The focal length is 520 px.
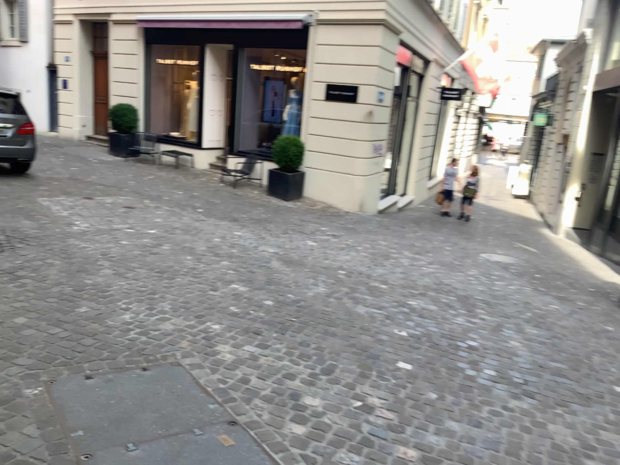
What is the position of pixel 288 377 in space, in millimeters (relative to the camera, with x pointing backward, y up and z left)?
(-2965, -834, 96)

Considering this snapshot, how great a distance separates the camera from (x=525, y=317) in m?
4.92

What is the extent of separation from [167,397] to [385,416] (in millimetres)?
1115

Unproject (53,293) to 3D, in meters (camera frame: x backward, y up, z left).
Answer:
(-3.87, -0.45, 1.89)

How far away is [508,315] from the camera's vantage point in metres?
4.91

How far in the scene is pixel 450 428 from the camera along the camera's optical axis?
103 inches

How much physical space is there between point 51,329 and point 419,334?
2596 mm

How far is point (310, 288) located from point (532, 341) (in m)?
1.96

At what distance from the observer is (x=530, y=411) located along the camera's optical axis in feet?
9.58

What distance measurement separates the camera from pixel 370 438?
2.44 metres

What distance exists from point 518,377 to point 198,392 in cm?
208

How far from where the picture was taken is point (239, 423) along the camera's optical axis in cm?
243

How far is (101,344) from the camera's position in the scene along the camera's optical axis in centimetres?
312

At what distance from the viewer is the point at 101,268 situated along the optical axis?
15.2 ft

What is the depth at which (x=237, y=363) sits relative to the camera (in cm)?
308

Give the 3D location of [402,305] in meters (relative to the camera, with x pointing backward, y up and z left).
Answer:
(-4.73, -0.66, -0.89)

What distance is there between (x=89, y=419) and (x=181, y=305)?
1665mm
